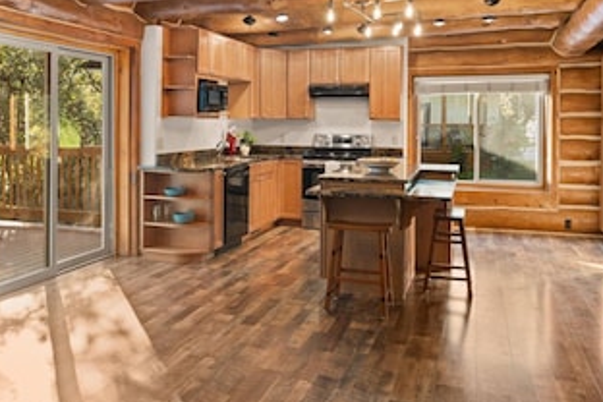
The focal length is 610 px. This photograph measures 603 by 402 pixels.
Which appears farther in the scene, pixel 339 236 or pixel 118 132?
pixel 118 132

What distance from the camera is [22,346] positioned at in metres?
3.86

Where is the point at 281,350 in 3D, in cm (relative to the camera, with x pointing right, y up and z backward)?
(-15, -92, -399)

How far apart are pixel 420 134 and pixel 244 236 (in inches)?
135

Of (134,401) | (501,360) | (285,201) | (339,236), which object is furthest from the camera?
(285,201)

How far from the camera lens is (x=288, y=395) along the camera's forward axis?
133 inches

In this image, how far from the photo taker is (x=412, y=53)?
8.79 m

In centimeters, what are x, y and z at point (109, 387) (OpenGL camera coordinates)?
(-105, -100, -335)

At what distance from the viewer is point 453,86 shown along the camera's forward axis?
8.92m

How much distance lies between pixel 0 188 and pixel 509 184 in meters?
6.70

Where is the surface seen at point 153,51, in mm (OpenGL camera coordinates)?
(-1615, 1629, -6333)

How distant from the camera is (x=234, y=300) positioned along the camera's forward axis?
5026 millimetres

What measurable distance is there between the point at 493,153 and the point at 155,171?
16.7 ft

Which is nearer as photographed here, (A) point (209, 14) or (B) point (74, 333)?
(B) point (74, 333)

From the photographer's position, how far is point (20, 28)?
461 centimetres

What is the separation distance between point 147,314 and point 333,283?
1.48 meters

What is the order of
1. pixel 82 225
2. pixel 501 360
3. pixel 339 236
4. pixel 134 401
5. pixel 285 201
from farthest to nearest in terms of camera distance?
pixel 285 201 → pixel 82 225 → pixel 339 236 → pixel 501 360 → pixel 134 401

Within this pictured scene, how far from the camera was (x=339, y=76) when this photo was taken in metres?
8.36

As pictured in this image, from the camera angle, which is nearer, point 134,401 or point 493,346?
point 134,401

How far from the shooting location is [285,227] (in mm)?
8432

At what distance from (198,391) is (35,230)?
301 cm

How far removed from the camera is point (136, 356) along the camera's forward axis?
379 cm

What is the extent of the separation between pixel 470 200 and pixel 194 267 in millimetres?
4465
